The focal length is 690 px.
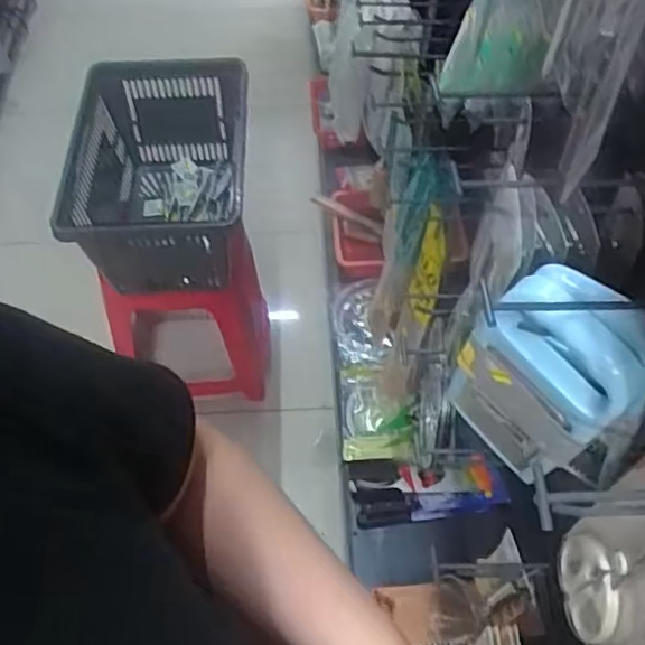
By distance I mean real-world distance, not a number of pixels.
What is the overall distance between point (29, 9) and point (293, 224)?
1035 millimetres

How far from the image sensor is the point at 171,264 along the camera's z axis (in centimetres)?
127.7

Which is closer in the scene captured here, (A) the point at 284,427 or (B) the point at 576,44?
(B) the point at 576,44

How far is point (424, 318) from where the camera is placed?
3.357ft

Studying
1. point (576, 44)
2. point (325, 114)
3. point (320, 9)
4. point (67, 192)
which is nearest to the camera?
point (576, 44)

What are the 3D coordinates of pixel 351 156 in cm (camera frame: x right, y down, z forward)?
(8.0, -46.5, 192.7)

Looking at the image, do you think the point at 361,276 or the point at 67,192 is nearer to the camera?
the point at 67,192

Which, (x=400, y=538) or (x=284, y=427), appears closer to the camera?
(x=400, y=538)

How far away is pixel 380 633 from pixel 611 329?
0.278m

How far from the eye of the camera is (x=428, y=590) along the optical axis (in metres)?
1.236

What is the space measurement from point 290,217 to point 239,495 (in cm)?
164.9

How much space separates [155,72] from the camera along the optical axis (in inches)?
52.94

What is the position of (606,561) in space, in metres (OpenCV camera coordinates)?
(0.237, 0.199, 0.575)

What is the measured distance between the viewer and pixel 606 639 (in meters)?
0.587

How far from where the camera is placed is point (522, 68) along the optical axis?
0.733m

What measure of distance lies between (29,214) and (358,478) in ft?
4.843

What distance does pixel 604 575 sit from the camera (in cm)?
57.5

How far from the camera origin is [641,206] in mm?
585

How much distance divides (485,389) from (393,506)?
0.837 meters

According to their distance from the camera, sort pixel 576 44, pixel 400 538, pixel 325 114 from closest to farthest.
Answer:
pixel 576 44
pixel 400 538
pixel 325 114

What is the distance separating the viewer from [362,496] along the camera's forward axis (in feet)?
4.613

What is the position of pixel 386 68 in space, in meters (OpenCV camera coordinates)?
(0.106, -0.417, 1.133)
